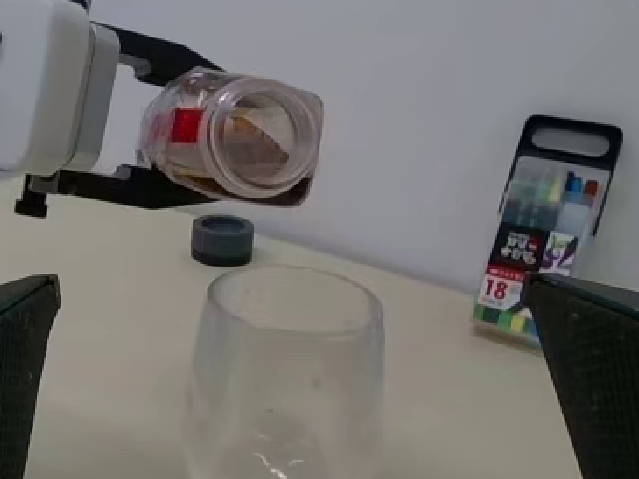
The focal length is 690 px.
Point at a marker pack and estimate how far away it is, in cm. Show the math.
Position in the image: (543, 238)
Edges: (516, 333), (575, 121)
Apparent span = √((575 - 516)² + (333 - 121)²) = 220 px
Real span ≈ 18.8 cm
Distance = focal length × real span / apparent span = 690 × 18.8 / 220 = 59.0 cm
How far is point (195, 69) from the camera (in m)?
0.245
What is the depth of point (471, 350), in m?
0.556
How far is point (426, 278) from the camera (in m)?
0.682
